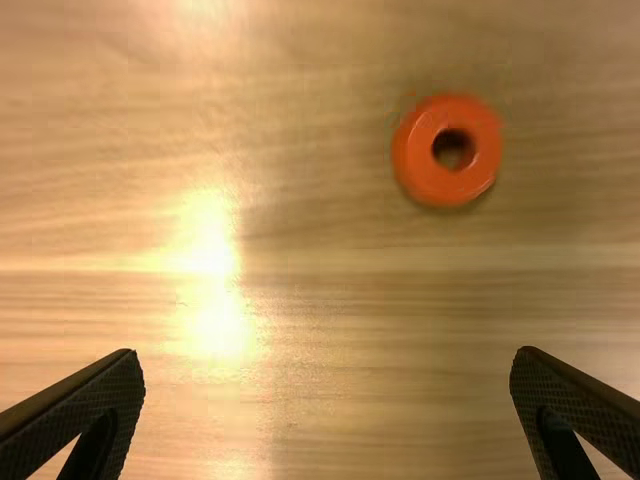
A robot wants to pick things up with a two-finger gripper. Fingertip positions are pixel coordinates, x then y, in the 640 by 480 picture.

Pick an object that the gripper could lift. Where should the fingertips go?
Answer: [[430, 70], [444, 229]]

